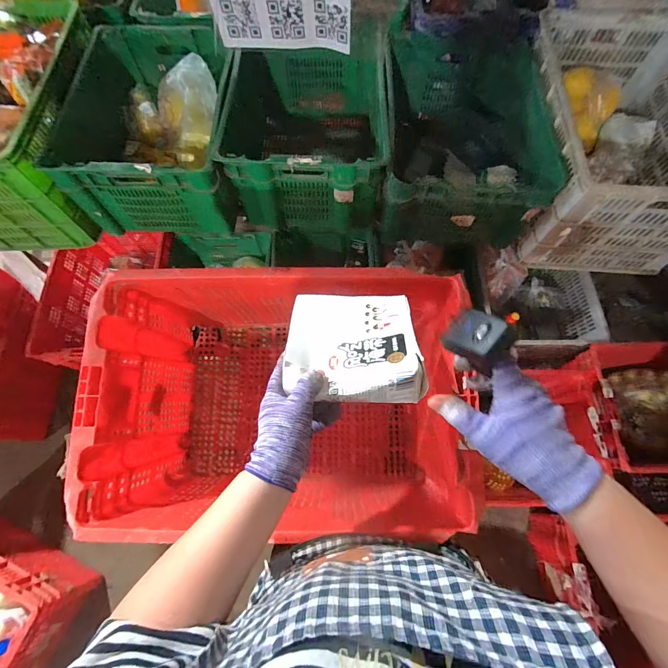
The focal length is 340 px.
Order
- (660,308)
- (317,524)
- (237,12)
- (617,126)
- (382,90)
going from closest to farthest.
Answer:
(317,524), (237,12), (382,90), (617,126), (660,308)

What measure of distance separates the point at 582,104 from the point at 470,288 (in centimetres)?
59.4

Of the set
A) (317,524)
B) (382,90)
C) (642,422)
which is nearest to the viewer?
(317,524)

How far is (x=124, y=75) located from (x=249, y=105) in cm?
38.5

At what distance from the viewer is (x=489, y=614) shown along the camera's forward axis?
216 millimetres

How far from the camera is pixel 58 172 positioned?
789mm

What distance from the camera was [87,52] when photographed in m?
0.957

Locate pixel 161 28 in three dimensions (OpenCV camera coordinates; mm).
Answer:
(-506, -897, 1004)

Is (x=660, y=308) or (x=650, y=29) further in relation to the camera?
(x=660, y=308)

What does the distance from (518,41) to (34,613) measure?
1.993 m

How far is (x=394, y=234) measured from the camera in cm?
95.1

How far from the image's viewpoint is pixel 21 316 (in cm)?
122.7

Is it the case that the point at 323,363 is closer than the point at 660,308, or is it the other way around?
the point at 323,363

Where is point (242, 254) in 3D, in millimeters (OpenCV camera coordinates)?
(-394, -340, 1469)

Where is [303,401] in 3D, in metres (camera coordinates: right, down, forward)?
(-0.032, 0.069, 0.350)

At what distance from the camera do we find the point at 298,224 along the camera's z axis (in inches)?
55.23

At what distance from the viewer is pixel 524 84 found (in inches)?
38.39

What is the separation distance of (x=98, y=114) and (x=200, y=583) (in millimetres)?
1232

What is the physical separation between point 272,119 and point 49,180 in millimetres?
691

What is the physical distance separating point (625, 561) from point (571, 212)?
731 millimetres

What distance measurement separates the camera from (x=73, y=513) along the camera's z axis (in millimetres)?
480

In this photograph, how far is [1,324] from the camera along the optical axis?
1.170 meters

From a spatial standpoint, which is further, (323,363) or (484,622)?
(323,363)
